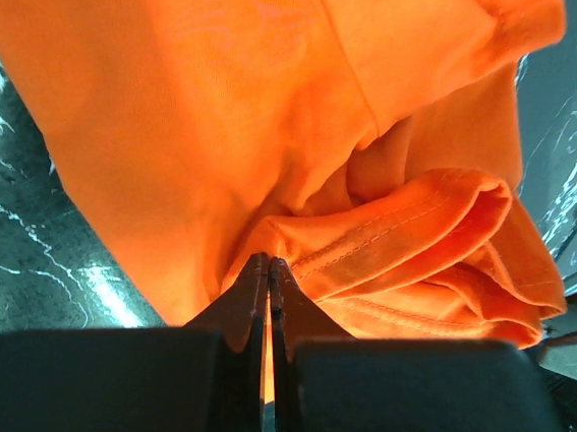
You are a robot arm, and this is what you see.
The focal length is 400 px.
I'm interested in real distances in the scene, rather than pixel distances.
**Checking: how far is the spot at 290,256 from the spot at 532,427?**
Approx. 122 millimeters

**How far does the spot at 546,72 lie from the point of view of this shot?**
Approx. 208 millimeters

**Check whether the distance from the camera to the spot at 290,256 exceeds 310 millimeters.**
No

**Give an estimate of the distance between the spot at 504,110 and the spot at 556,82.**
Approx. 73 millimeters

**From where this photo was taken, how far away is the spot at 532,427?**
Approx. 31 millimeters

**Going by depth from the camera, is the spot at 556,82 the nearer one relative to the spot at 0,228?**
No

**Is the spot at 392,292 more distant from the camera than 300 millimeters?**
No

